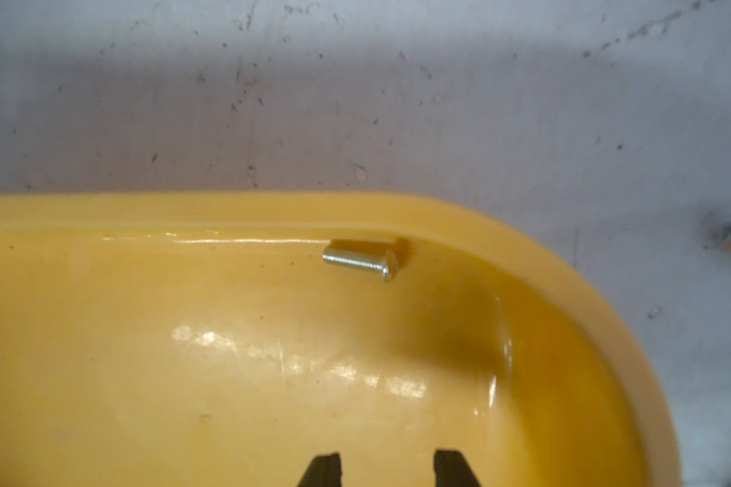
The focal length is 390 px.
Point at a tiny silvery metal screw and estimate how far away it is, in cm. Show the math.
Position in the image: (365, 261)
Opposite edges: (328, 246), (397, 268)
Span in pixels = sqrt((397 - 328)^2 + (268 - 246)^2) = 72 px
True span ≈ 2.3 cm
Depth = focal length * true span / span in pixels = 390 * 2.3 / 72 = 12.5 cm
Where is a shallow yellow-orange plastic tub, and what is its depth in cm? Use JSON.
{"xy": [106, 363], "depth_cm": 14.8}
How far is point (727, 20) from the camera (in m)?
0.105
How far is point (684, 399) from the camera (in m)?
0.126
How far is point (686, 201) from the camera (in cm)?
11.5
